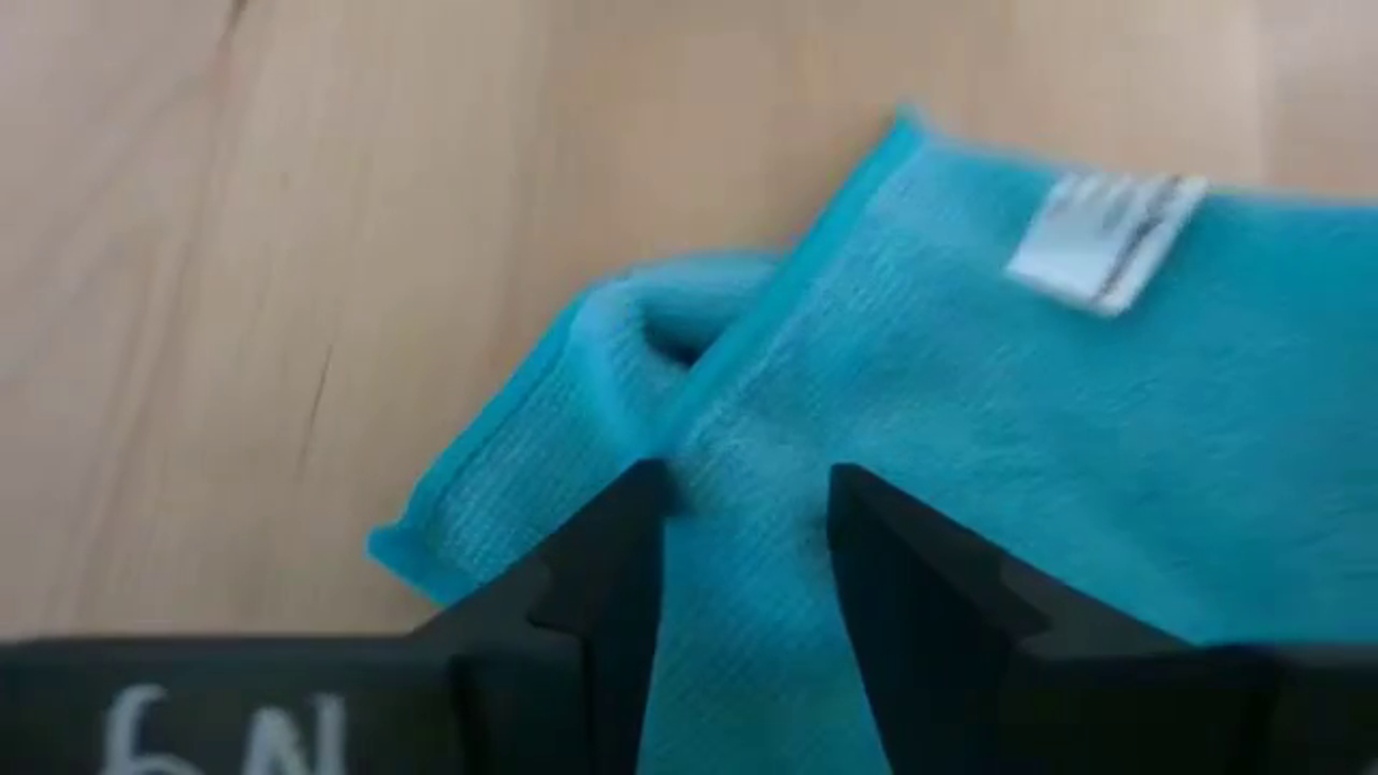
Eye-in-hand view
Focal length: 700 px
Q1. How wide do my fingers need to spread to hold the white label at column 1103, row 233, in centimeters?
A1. 2.4 centimeters.

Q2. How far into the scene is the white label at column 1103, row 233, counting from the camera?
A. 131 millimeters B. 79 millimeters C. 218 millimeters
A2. A

